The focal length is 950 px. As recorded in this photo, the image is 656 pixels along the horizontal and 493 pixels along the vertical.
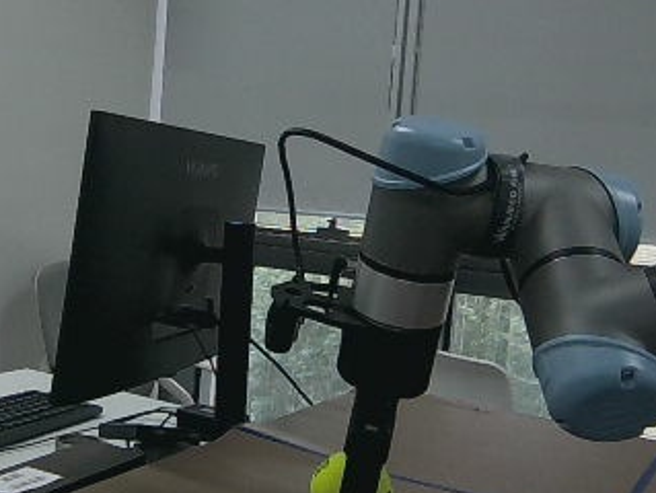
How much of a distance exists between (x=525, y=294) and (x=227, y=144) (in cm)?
68.7

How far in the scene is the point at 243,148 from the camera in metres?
1.345

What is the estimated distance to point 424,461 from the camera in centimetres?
104.5

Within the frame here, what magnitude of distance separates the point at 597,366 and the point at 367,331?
0.175 metres

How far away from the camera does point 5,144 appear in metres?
2.255

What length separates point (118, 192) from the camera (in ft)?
3.354

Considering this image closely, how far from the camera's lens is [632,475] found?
1.082m

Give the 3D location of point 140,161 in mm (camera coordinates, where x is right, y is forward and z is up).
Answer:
(-210, 1059, 96)

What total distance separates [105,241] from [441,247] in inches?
17.60

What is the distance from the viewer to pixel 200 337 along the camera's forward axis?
126.3 centimetres

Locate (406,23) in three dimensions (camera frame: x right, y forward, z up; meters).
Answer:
(0.113, 1.412, 0.327)

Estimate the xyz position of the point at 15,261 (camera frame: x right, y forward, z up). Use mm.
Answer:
(-779, 2317, -40)

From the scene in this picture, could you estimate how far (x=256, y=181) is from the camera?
1402 mm

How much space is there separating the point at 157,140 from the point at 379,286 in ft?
1.560

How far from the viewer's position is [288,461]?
989 millimetres

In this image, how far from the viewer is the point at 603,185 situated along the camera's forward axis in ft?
2.338

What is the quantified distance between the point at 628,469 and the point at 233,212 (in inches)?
23.33
